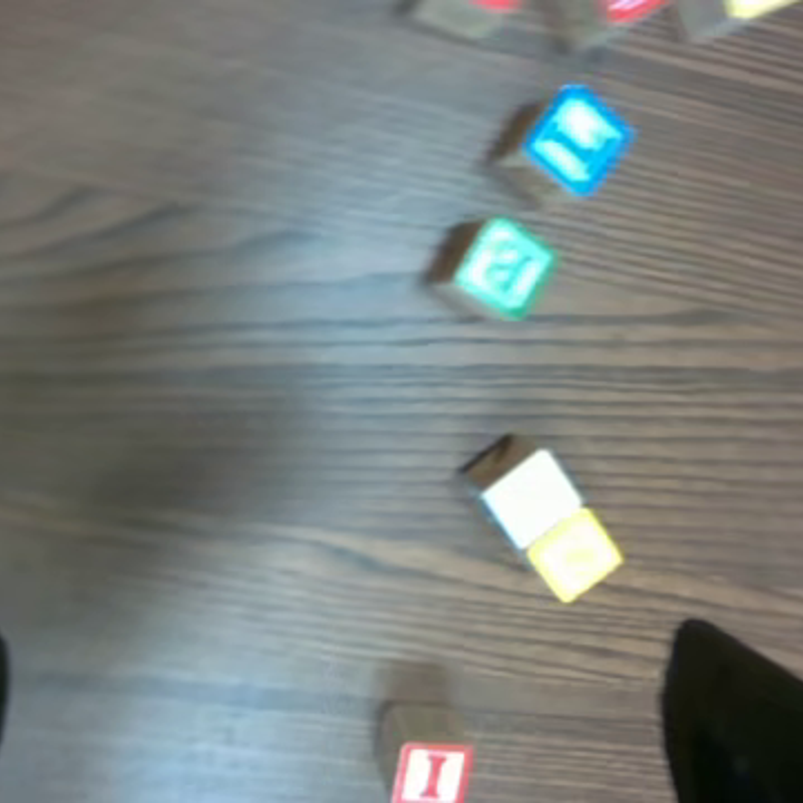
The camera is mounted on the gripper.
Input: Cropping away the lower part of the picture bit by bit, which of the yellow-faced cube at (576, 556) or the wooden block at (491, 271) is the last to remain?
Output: the wooden block
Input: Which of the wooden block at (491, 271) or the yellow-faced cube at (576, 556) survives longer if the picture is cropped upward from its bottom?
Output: the wooden block
